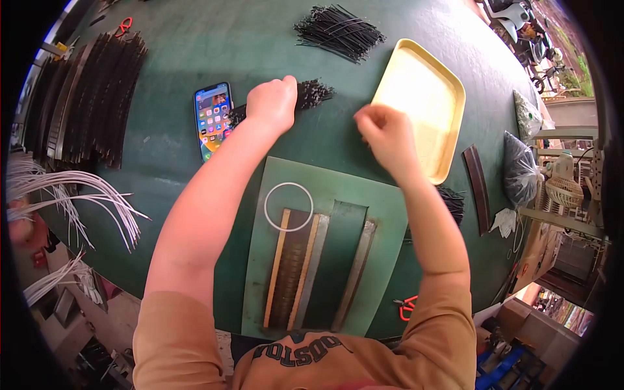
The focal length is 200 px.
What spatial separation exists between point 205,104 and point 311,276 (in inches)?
14.77

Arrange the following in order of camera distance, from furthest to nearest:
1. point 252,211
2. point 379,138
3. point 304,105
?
point 252,211 > point 304,105 > point 379,138

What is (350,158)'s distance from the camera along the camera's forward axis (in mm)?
356

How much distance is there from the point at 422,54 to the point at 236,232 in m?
0.562

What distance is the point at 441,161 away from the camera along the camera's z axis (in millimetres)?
378

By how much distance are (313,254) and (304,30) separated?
44.4cm

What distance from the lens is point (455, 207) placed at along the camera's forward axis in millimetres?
386

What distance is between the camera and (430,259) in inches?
10.13

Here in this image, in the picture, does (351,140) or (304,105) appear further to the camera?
(351,140)

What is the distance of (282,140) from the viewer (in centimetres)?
34.0

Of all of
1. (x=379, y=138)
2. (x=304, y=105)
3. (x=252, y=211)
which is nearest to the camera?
(x=379, y=138)

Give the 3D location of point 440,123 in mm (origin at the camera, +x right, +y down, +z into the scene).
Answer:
(299, -156, 371)

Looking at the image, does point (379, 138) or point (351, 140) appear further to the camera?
point (351, 140)

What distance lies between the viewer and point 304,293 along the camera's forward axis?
358 mm

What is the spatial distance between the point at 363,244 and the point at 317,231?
9.7 cm

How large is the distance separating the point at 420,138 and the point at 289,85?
0.939 feet

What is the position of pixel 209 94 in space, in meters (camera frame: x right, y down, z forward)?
(-0.182, -0.175, 0.297)

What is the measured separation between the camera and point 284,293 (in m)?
0.349

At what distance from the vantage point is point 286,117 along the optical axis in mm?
269

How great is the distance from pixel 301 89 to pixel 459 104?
0.399 meters

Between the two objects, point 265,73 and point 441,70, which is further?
point 441,70

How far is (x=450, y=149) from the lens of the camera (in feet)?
1.208

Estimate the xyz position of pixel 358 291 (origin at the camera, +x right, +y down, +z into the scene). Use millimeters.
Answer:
(103, 212, 377)
